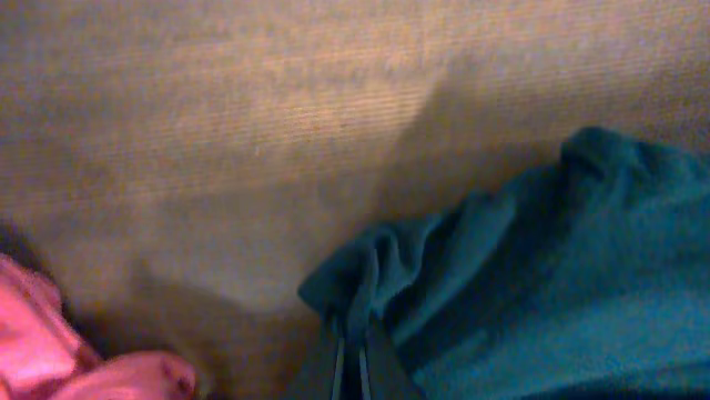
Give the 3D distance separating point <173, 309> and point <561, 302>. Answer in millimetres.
160
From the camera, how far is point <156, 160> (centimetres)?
16
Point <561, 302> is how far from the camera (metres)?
0.13
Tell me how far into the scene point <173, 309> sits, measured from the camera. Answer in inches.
6
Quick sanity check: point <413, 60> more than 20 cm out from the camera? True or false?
False
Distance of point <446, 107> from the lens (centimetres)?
15
